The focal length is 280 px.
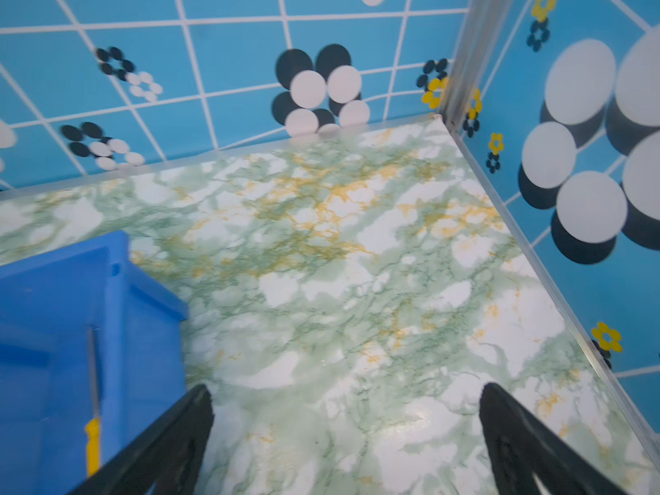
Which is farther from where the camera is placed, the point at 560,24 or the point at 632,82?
the point at 560,24

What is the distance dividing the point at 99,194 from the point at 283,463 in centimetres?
40.4

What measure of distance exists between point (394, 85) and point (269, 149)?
23.2cm

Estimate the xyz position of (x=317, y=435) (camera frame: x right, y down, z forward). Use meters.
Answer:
(-0.011, 0.161, 0.258)

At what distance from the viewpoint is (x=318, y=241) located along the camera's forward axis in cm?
35.5

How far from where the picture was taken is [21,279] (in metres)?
0.226

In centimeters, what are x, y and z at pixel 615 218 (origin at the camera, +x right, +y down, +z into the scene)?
(30.3, -3.0, 28.7)

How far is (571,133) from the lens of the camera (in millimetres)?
314

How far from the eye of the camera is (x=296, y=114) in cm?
45.7

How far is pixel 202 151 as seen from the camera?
464 mm

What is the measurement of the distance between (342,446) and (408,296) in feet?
0.508

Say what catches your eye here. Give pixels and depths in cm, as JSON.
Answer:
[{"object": "bin", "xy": [12, 326], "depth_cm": 25.7}]

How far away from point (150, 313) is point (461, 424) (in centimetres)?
26.0

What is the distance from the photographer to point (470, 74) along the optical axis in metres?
0.437

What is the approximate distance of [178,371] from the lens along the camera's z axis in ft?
0.874

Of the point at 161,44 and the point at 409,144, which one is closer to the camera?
the point at 161,44

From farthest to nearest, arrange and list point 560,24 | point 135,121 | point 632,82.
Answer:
point 135,121 → point 560,24 → point 632,82

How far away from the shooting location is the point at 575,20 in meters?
0.284
